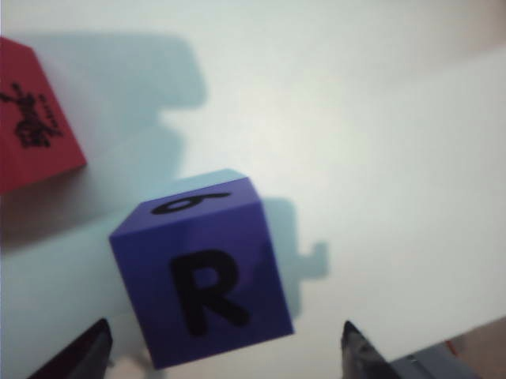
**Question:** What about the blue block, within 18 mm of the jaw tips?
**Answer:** No

